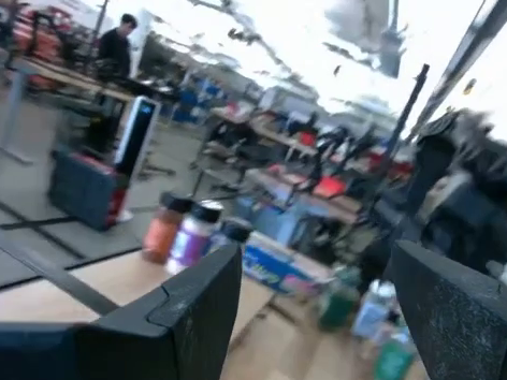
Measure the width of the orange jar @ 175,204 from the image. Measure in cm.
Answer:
4.1cm
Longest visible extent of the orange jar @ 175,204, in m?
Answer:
0.102m
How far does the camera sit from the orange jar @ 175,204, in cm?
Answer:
48.1cm
